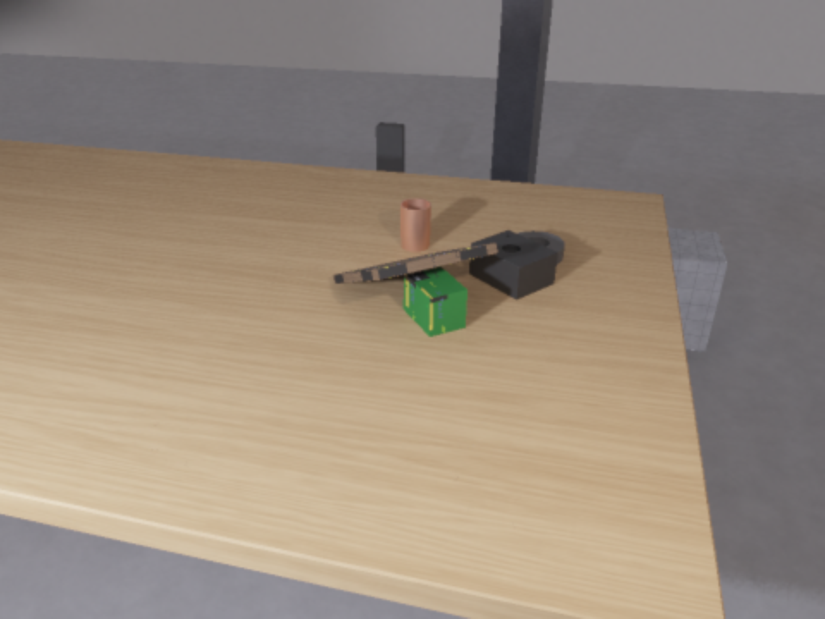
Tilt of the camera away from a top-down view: 59°
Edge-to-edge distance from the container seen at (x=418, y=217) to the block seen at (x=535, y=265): 8.5 centimeters
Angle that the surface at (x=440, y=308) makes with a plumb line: 0°
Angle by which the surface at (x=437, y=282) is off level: 0°
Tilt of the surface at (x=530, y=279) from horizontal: 90°
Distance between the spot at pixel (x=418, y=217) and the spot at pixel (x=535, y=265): 17.5 centimeters
